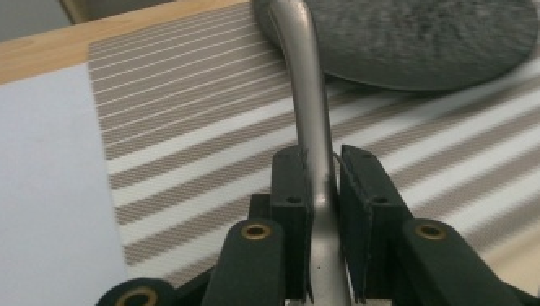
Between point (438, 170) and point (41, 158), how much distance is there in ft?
0.732

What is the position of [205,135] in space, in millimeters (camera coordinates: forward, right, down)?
(211, -38, -10)

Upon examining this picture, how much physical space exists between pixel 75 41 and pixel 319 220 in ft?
1.013

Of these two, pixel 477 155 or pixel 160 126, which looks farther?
pixel 160 126

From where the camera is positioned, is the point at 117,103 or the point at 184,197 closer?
the point at 184,197

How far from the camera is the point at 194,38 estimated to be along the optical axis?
276mm

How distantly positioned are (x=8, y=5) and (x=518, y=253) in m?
1.362

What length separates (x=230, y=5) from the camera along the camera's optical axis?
0.304 metres

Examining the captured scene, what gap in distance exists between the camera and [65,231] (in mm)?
176

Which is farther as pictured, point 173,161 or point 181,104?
point 181,104

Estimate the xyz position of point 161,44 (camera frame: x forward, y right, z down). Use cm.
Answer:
(27.3, -8.2, -8.2)

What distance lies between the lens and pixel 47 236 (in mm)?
175

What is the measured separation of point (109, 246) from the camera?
0.171 m

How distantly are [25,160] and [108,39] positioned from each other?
138mm

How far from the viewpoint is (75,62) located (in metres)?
0.295

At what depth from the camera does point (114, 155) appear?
206 mm

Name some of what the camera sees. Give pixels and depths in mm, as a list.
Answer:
- metal utensil [306,100]: 118 mm

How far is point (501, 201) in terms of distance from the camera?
17.4cm
